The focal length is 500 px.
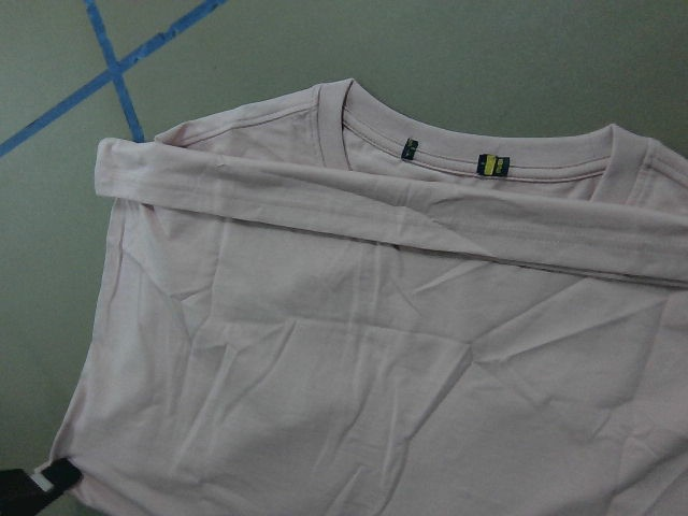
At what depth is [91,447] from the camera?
394mm

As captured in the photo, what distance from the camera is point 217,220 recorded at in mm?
352

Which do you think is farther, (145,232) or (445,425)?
(145,232)

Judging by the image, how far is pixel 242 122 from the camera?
1.117 ft

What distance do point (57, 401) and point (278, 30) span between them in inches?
13.44

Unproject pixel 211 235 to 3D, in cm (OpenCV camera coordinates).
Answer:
(-9.5, -1.5, 35.4)

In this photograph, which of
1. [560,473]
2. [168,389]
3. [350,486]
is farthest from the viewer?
[168,389]

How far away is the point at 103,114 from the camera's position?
38.2 centimetres

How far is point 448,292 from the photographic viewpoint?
299 millimetres

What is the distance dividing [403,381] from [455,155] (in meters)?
0.142

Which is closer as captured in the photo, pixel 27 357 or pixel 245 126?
pixel 245 126

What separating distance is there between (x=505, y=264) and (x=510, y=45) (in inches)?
4.93

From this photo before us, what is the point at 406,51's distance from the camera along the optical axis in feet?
0.994

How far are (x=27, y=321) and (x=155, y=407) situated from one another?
144 millimetres

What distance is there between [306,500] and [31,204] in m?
0.321

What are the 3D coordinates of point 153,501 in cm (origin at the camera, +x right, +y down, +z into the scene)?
(-14.5, 18.5, 37.4)

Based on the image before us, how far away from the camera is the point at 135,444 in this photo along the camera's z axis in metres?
0.379

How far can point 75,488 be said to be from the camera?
0.395 meters

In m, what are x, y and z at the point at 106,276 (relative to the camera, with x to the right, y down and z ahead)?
(-0.185, 0.016, 0.386)

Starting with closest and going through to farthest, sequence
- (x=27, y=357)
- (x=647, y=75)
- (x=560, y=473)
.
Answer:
1. (x=647, y=75)
2. (x=560, y=473)
3. (x=27, y=357)

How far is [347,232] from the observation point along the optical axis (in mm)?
318

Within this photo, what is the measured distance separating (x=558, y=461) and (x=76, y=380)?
359 mm

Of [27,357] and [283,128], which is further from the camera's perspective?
[27,357]
